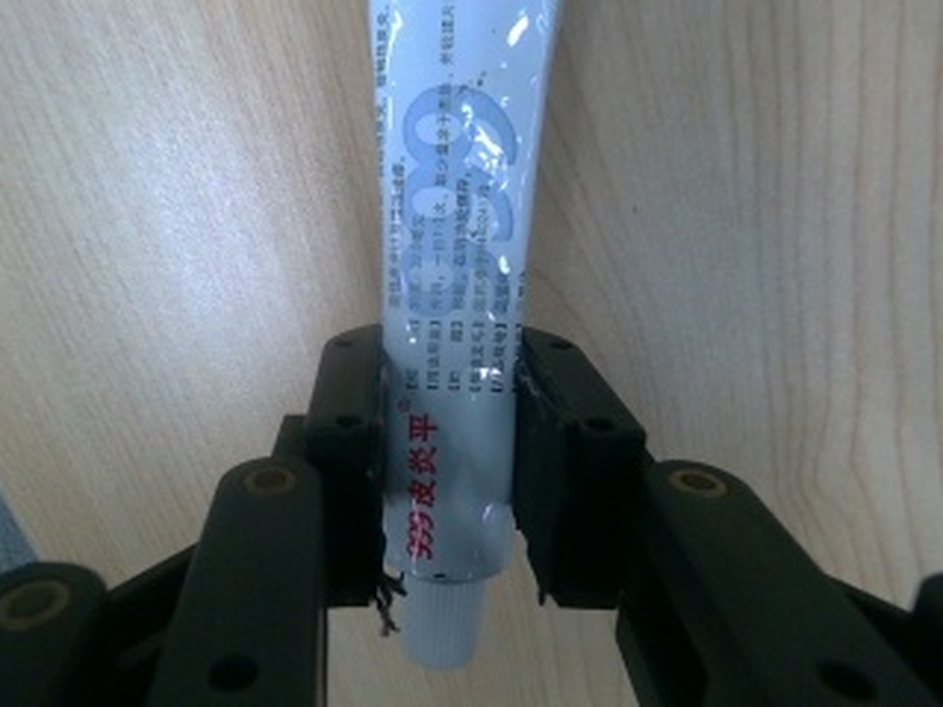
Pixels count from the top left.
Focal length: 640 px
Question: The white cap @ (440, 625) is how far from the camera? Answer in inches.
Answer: Its depth is about 3.8 in.

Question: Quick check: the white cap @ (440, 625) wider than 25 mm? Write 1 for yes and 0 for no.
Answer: 0

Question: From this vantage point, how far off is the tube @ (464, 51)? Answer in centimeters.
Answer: The depth is 7.5 cm.

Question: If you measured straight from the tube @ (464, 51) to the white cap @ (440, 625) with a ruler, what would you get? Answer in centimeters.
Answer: Straight line: 7.9 cm.

